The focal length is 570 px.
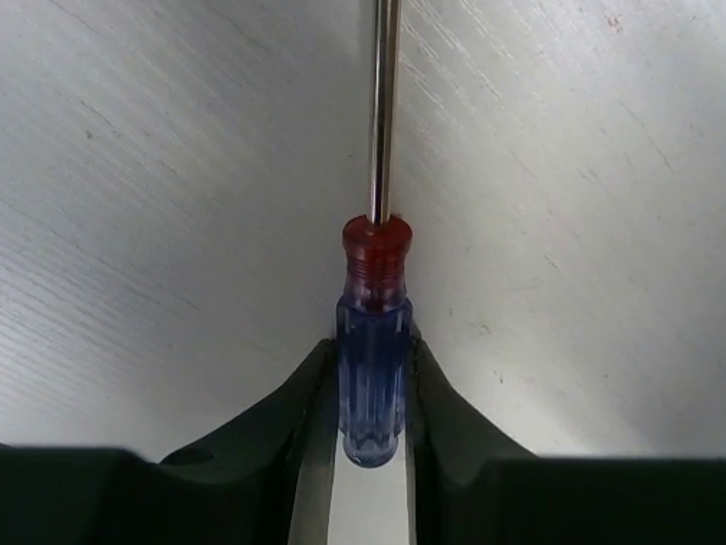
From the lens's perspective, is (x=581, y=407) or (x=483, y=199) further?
(x=581, y=407)

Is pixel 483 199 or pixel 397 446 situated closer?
pixel 483 199

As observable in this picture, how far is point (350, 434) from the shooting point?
15.0 centimetres

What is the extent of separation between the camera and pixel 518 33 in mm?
98

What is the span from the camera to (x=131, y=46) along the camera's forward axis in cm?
10.4

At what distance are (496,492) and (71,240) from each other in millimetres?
124

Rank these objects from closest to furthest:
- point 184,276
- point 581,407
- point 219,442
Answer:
point 219,442 < point 184,276 < point 581,407

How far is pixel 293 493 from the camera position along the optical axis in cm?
5.9

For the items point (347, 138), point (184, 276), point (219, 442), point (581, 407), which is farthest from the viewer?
point (581, 407)

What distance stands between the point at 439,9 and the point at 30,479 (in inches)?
3.59

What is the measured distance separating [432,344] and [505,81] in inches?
2.65

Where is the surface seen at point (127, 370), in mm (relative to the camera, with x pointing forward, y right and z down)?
(154, -63, 26)

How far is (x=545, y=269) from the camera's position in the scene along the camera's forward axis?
0.127m

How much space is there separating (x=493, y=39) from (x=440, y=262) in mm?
49

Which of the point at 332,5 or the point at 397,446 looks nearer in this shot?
the point at 332,5

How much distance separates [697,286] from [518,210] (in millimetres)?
50

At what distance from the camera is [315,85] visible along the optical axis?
106 mm

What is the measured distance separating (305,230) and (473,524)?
0.099m

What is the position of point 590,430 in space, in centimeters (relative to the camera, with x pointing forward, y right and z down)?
(16.1, 6.7, 4.7)

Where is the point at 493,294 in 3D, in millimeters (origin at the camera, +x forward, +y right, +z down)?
(132, 31, 5)

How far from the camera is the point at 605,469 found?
0.105 ft

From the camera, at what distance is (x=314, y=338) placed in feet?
0.473

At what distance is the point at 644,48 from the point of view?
98mm
